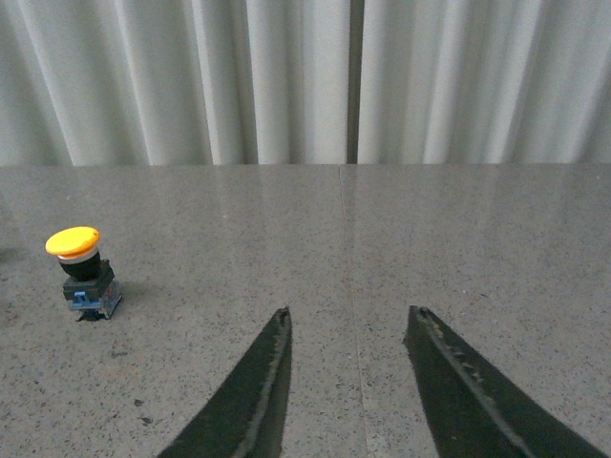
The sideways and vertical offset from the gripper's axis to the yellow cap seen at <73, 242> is 19 centimetres left and 9 centimetres down.
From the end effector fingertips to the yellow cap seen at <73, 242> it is 27 centimetres.
